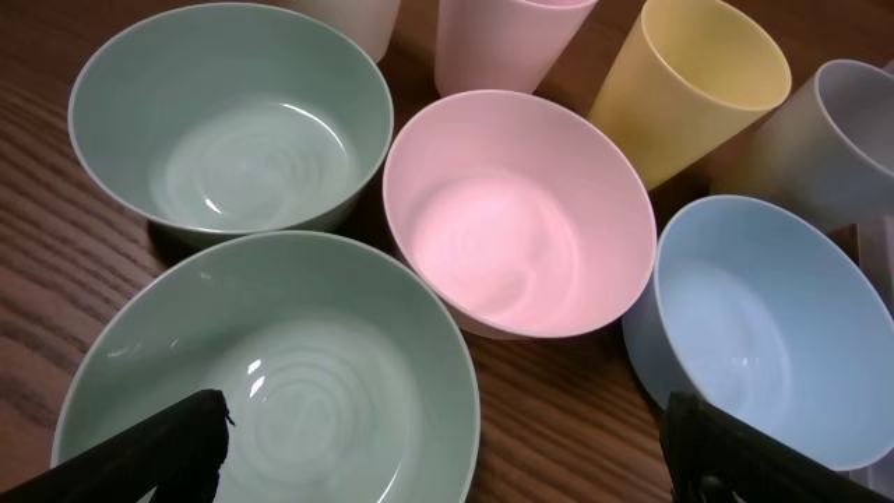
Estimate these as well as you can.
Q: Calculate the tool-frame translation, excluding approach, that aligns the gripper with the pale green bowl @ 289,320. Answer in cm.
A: It's 6.6 cm left and 3.7 cm down.
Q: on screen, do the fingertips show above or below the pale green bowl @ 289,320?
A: In the image, the fingertips are below the pale green bowl @ 289,320.
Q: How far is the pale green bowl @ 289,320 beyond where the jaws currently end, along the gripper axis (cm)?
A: Looks like 8.7 cm.
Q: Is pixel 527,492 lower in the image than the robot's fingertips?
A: Yes.
